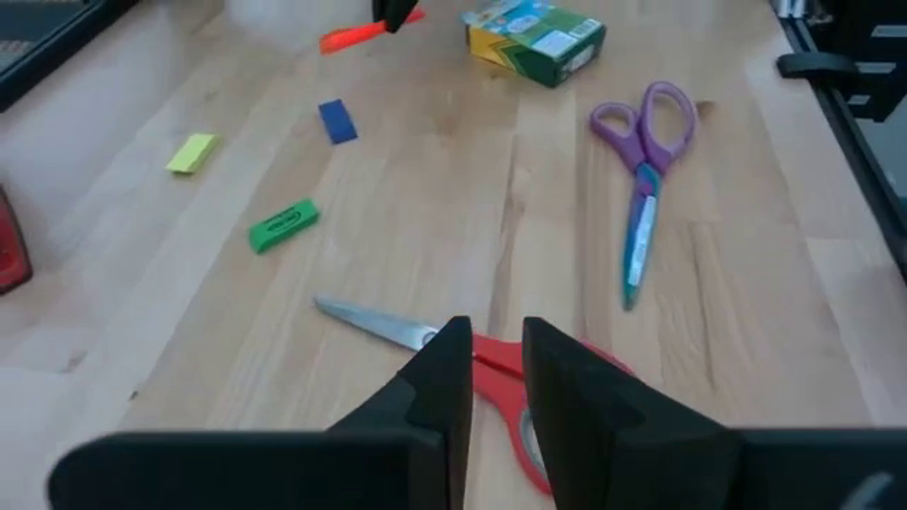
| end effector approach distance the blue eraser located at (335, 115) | 0.304 m |
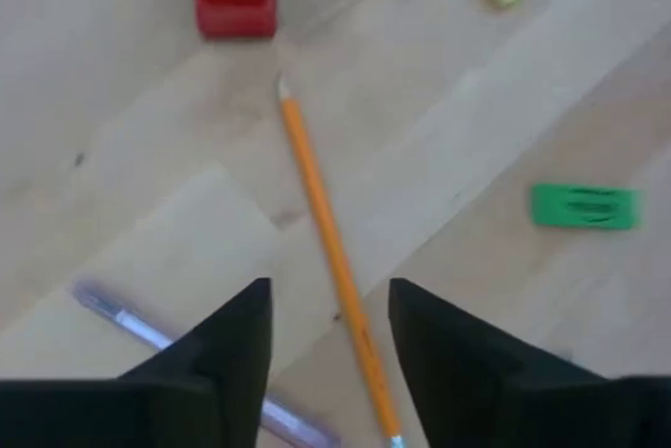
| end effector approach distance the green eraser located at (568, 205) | 0.085 m |
